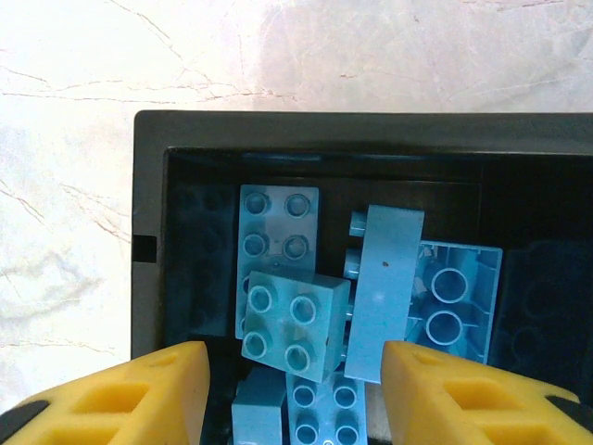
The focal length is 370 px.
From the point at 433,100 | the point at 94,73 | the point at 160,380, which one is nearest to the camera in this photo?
the point at 160,380

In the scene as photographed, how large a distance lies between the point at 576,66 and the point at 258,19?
132 mm

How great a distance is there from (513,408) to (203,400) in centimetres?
6.6

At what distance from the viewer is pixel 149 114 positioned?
3.50 inches

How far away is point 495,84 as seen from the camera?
0.148 meters

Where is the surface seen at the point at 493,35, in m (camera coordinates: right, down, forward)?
(0.082, -0.077, 0.147)

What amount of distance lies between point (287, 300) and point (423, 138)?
72 mm

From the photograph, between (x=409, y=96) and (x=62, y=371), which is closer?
(x=409, y=96)

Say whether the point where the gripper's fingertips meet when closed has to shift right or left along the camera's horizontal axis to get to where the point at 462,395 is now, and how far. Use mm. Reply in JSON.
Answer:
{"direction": "right", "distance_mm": 33}

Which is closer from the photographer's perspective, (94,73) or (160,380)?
(160,380)

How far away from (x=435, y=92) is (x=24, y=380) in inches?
9.90

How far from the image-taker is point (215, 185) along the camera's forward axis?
0.121 metres

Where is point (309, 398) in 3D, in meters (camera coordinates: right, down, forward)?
(0.007, 0.069, 0.143)

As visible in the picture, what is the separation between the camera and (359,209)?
0.158m

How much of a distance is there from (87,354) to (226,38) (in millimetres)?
172

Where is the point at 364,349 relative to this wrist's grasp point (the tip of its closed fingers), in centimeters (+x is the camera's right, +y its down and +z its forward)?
(2.5, 0.9, 3.5)

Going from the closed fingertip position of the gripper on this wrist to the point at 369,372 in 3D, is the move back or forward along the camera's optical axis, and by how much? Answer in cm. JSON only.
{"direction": "forward", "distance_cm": 3.6}

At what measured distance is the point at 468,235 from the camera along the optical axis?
152 millimetres

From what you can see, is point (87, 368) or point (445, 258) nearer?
point (445, 258)

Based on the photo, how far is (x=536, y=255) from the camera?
0.105 m

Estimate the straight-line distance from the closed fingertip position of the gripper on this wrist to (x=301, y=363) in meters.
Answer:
0.035

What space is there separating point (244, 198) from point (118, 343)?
0.350ft

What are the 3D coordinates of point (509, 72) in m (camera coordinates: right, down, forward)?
(0.089, -0.061, 0.147)

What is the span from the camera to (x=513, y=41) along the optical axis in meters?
0.146

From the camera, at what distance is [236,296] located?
0.489 ft

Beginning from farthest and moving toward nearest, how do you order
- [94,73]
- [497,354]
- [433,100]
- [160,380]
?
1. [94,73]
2. [433,100]
3. [497,354]
4. [160,380]

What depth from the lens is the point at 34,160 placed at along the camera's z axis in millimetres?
184
